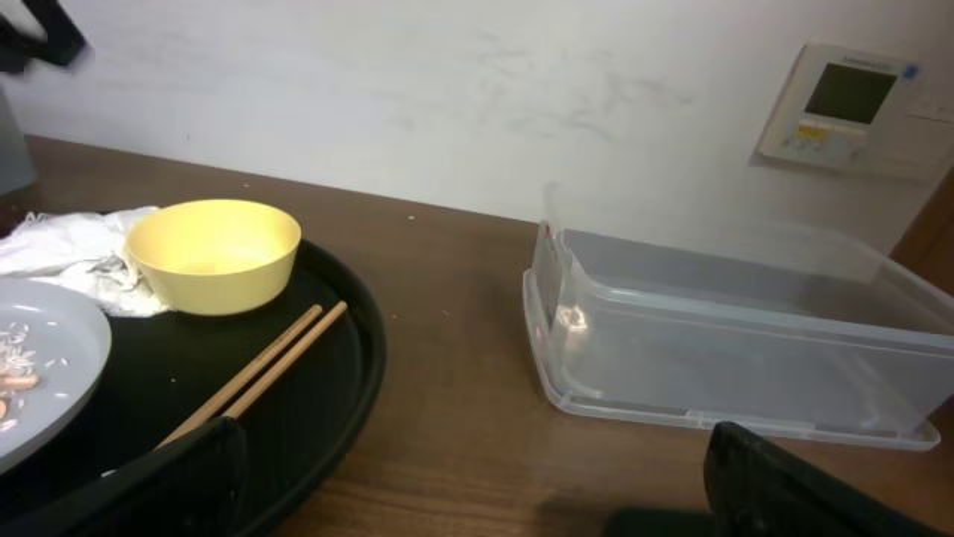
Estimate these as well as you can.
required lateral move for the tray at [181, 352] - Left
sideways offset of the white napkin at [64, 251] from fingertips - 11 in left
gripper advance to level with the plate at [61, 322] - 8 in
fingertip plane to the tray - 8 in
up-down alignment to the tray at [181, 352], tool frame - 5 in down
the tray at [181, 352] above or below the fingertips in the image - Above
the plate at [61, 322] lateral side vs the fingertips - Left
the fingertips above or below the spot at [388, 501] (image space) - Above
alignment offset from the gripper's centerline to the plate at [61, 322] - 11 in left, then 4 in down
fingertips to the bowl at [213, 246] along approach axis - 12 in
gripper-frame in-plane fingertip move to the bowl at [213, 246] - 9 in left, then 3 in down
